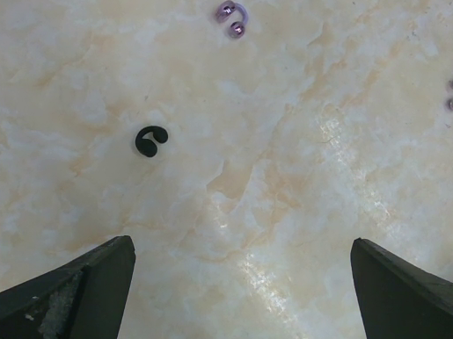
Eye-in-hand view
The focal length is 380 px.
- What's the forward offset of the lilac earbud @ (229, 6) from the fingertips along the tool axis?
[A] 1 inch
[B] 2 inches
[C] 10 inches
[D] 5 inches
- C
- The black earbud @ (146, 147): how far in front of the fingers, along the direction the hand points?
[A] 2 inches
[B] 3 inches
[C] 1 inch
[D] 6 inches
- D
